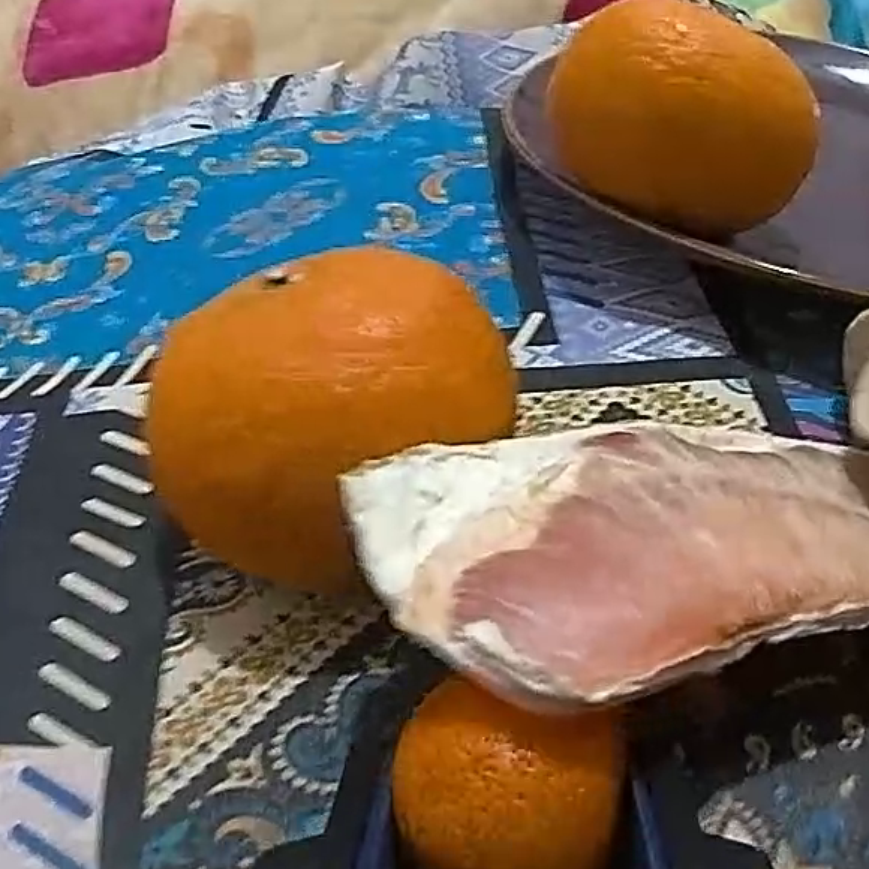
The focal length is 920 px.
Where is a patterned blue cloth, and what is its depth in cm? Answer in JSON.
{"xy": [83, 255], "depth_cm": 22.6}
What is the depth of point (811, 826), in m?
0.127
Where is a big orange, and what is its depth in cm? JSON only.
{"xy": [325, 363], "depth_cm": 13.1}
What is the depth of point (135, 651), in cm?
14.5
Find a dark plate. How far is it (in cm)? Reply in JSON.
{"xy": [866, 228], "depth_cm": 23.7}
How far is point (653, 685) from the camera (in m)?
0.107
